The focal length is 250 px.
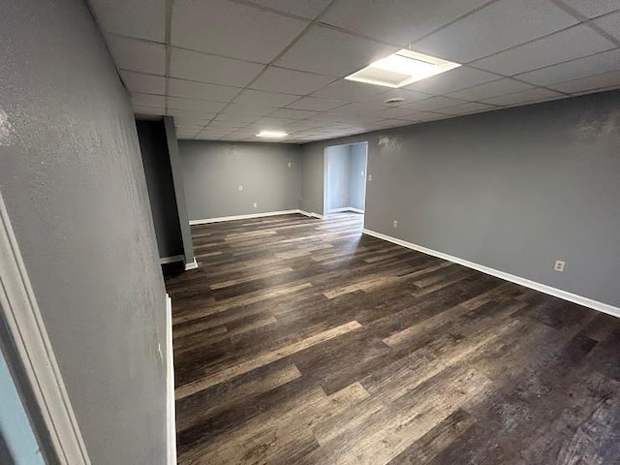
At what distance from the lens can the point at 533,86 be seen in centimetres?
232

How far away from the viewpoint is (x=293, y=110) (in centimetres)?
318

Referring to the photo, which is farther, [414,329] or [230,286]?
[230,286]

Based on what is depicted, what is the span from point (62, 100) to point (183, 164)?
6286 millimetres

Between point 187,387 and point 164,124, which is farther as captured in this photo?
point 164,124

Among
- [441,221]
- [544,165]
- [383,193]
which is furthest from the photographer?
[383,193]

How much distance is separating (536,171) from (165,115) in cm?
476

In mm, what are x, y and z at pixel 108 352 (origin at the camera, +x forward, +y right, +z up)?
(683, -544, -324)

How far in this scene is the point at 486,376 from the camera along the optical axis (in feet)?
6.26

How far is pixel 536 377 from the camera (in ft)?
6.23

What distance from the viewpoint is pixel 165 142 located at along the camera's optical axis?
3.77 meters

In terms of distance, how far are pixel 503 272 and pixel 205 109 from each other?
14.7ft

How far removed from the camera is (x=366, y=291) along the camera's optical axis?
10.4 feet

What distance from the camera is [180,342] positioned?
2.26 m

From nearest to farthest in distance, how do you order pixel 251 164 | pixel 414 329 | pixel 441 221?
1. pixel 414 329
2. pixel 441 221
3. pixel 251 164

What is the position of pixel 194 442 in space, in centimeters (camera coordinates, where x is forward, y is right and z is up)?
(145, -66, -120)

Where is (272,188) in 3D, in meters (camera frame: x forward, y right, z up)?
(7.58, -1.12, 1.32)

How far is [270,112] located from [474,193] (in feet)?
10.3

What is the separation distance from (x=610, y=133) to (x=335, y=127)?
3.41 meters

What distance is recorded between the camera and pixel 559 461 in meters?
1.37

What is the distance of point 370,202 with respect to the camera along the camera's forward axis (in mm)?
5594

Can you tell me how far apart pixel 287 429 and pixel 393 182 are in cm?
450

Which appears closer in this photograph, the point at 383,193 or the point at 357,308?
the point at 357,308
